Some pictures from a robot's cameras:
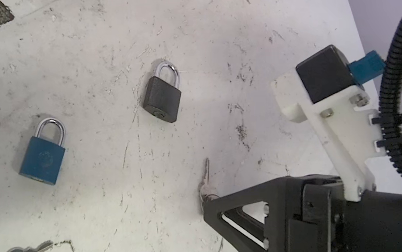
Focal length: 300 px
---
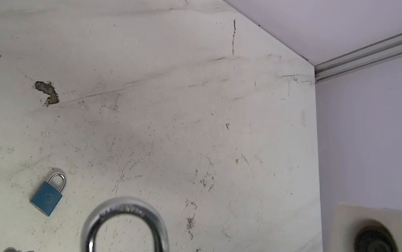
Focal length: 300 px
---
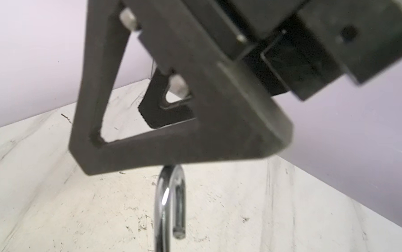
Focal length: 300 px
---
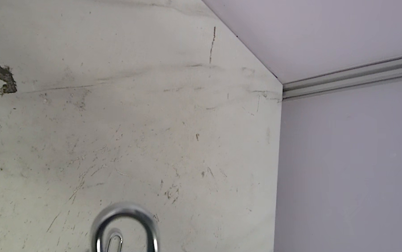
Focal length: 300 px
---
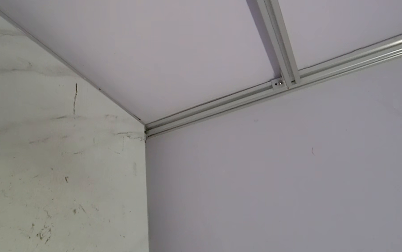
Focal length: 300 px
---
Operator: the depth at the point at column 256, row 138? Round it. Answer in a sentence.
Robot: The z-distance from the camera to the point at column 256, row 138 is 30 in.
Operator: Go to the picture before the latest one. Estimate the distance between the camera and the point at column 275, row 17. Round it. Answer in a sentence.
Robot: The range from the camera to the point at column 275, row 17 is 24 in.
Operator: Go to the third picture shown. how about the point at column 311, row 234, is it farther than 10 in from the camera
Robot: Yes.
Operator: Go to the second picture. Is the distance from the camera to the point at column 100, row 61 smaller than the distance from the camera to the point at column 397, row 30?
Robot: Yes.
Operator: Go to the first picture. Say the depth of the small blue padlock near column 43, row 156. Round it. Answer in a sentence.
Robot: The camera depth at the small blue padlock near column 43, row 156 is 7 in.
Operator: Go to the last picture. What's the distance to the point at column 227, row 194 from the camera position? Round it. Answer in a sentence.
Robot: From the lens, the point at column 227, row 194 is about 30 in away.
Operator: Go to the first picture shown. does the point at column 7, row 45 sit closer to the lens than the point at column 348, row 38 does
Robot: Yes.
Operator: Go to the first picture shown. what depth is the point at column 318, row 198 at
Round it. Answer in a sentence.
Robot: The camera sees the point at column 318, row 198 at a depth of 7 in.
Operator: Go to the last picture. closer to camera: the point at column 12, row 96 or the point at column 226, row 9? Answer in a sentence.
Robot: Between the point at column 12, row 96 and the point at column 226, row 9, the one that comes first in depth is the point at column 12, row 96.
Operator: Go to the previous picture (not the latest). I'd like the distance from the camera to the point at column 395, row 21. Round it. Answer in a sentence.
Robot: The camera is separated from the point at column 395, row 21 by 24 in.
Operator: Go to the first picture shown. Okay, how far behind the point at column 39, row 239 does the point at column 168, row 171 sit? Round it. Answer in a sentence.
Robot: Measured from the camera, the point at column 168, row 171 sits behind the point at column 39, row 239 by 3 in.
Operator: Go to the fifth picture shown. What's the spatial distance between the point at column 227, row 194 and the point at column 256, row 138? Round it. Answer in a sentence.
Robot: From the point at column 227, row 194 to the point at column 256, row 138 it is 6 in.
